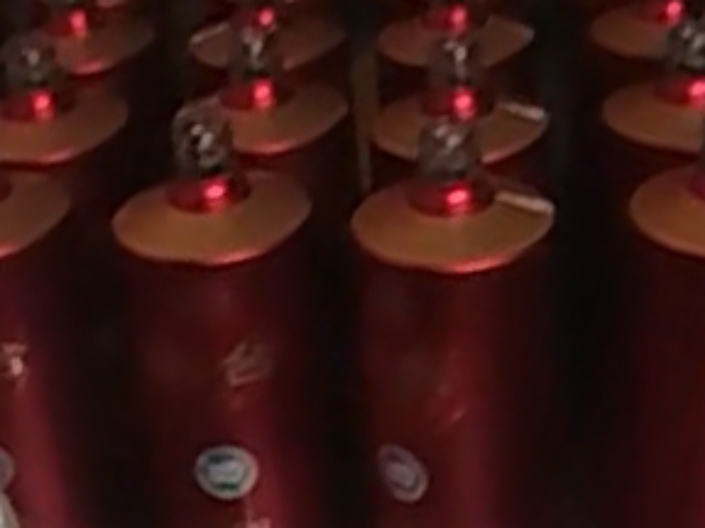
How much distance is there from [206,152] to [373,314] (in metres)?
0.095

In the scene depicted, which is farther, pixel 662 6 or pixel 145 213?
pixel 662 6

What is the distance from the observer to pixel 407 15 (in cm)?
84.8

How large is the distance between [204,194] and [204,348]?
0.063m

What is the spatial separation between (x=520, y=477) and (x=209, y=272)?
0.180 meters

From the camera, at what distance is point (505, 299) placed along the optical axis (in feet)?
2.147

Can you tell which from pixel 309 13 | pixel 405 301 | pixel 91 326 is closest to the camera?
pixel 405 301

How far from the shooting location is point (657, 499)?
2.188ft

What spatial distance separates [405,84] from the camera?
800 millimetres

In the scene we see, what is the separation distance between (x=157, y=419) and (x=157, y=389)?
1.4cm

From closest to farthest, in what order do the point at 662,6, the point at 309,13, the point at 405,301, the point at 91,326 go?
the point at 405,301
the point at 91,326
the point at 662,6
the point at 309,13

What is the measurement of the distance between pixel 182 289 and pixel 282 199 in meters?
0.058

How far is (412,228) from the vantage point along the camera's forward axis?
625 millimetres

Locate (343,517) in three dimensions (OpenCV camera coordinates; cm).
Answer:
(-0.4, 11.7, 72.4)

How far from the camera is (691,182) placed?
625mm

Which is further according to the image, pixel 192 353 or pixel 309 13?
pixel 309 13

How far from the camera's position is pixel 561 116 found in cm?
75.1

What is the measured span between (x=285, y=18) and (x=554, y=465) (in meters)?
0.337

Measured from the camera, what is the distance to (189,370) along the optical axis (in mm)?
639

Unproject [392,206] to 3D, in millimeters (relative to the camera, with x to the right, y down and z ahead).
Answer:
(17, -24, 638)

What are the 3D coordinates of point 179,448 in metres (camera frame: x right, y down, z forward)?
(-0.072, 0.078, 0.662)

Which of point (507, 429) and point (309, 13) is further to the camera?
point (309, 13)

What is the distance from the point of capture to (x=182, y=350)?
639 mm
